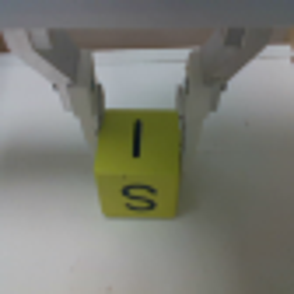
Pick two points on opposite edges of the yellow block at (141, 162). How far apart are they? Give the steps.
True span ≈ 3.5 cm
Opposite edges: (96, 162), (176, 162)
Apparent span = 176 − 96 = 80 px
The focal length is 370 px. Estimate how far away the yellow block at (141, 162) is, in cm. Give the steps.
Distance from the camera = focal length × true span ÷ apparent span = 370 × 3.5 ÷ 80 = 16.2 cm
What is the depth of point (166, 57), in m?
0.231
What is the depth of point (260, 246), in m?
0.160
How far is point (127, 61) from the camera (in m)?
0.229
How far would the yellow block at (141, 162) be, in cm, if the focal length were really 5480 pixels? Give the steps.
Distance from the camera = focal length × true span ÷ apparent span = 5480 × 3.5 ÷ 80 = 239.8 cm
